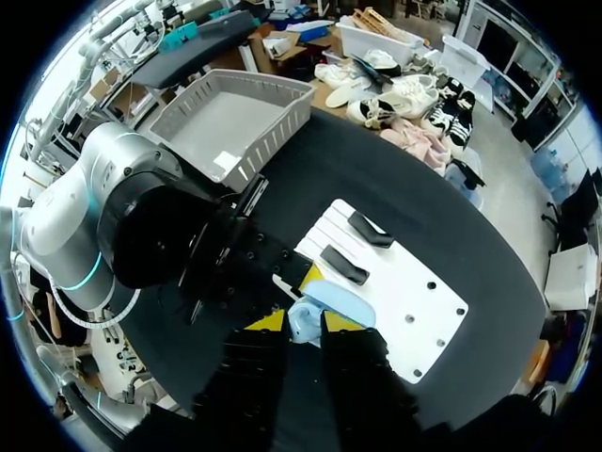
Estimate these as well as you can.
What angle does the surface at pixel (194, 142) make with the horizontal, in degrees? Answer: 0°.
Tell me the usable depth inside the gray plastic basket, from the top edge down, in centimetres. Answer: 8 centimetres.
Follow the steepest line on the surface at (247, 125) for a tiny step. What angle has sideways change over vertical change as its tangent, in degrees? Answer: 90°.
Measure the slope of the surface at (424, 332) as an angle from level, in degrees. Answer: 0°.
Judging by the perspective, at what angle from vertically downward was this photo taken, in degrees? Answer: 18°.
